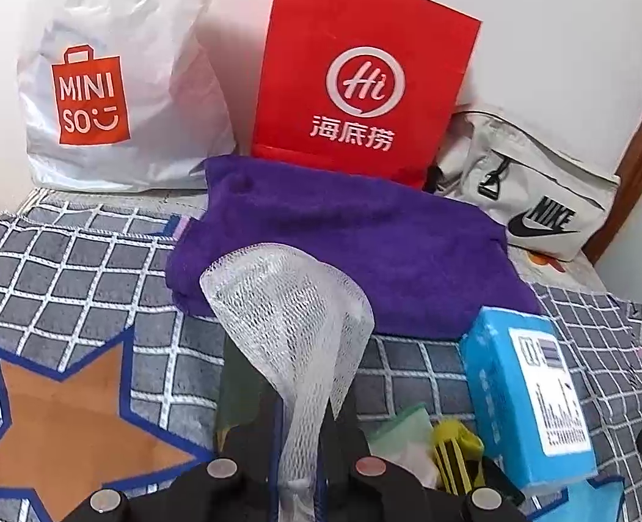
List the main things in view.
A white MINISO bag, a red bag with white lettering, a pale Nike bag, a purple cloth, white mesh material, a blue package, a yellow and black item and a grey checked cloth are in view.

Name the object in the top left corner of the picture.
A white MINISO bag

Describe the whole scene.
Several bags and soft items sit on a grey checked cloth with star shapes, against a pale wall. Bags stand along the back, with a folded purple cloth in front of them and a blue package to the right. A gripper holding white mesh material reaches in from the bottom.

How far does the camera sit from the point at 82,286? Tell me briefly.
Looks like 282 millimeters.

